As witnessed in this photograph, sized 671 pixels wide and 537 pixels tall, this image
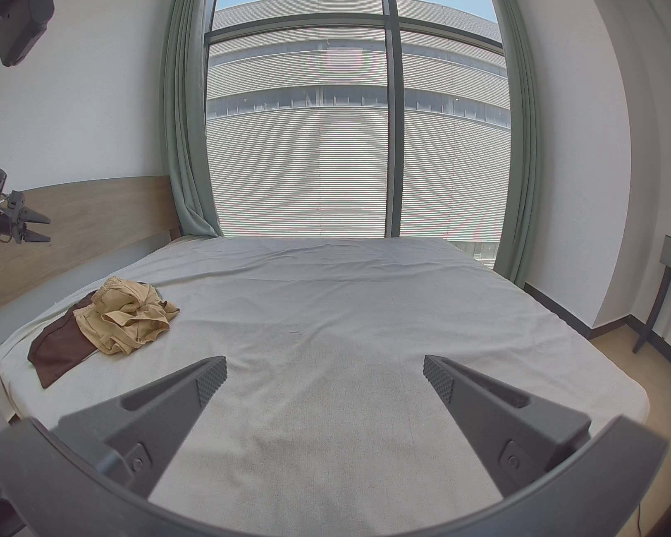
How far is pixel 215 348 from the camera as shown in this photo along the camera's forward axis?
0.461m

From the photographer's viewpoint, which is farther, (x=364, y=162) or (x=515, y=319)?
(x=364, y=162)

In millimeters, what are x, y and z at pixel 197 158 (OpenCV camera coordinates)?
(-945, -736, 1176)

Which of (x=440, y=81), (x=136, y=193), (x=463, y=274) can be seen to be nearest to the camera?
(x=463, y=274)

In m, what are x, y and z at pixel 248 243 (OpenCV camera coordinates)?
(-0.549, -0.150, 1.278)

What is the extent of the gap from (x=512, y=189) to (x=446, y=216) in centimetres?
54.9

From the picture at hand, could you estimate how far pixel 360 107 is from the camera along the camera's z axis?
124.2 centimetres

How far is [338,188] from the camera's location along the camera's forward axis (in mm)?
1448

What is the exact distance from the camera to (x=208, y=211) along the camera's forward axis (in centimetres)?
134.8

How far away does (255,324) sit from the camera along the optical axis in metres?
0.554

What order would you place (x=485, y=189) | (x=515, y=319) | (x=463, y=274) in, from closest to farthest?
(x=515, y=319) < (x=463, y=274) < (x=485, y=189)

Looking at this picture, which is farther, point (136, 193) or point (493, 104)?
point (493, 104)

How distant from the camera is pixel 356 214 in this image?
1524 millimetres

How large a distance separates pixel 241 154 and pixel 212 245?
672 mm

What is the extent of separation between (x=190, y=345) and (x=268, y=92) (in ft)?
5.185

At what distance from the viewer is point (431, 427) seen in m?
0.294

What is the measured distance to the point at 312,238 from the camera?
139.6cm

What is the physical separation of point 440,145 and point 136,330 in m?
1.797

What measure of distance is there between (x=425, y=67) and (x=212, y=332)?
1.894 m

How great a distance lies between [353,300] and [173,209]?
149.0cm

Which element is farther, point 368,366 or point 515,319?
point 515,319

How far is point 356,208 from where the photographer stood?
4.948 ft

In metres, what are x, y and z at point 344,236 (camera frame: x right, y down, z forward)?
(0.065, -0.227, 1.495)
